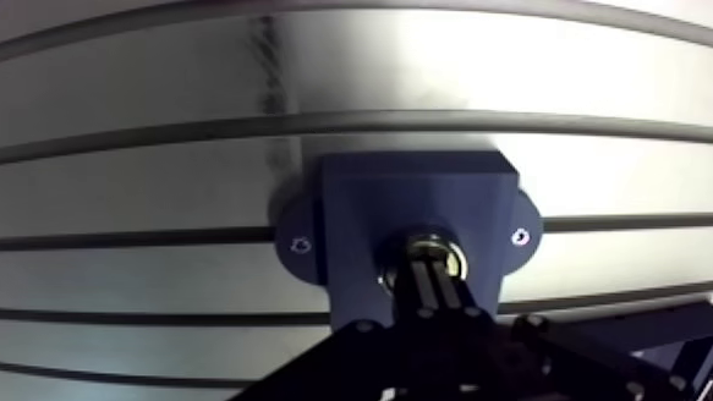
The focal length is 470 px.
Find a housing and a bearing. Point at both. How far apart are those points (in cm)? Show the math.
Housing: at (415, 196), depth ≈ 17.2 cm
Bearing: at (412, 245), depth ≈ 17.5 cm
Gap in the image plane ≈ 1.8 cm
Depth gap = 17.5 − 17.2 = 0.3 cm
Total distance = √(gap in the image plane² + depth gap²) = √(1.8² + 0.3²) = 1.8 cm
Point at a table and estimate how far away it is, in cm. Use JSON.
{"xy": [121, 159], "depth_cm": 18.7}
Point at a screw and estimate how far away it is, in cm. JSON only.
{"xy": [300, 242], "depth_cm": 19.9}
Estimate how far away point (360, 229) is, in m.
0.18
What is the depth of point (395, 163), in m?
0.18
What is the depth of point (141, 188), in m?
0.19
